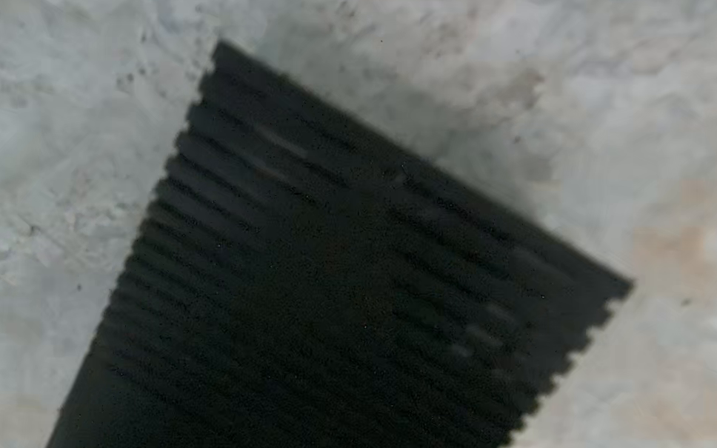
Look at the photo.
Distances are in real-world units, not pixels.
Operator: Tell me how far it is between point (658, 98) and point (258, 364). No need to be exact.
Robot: Approx. 81 millimeters.
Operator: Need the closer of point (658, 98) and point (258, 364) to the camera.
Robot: Point (258, 364).
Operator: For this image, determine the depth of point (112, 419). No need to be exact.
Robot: Approx. 75 millimeters.
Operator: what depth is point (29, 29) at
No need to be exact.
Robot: Approx. 91 millimeters.
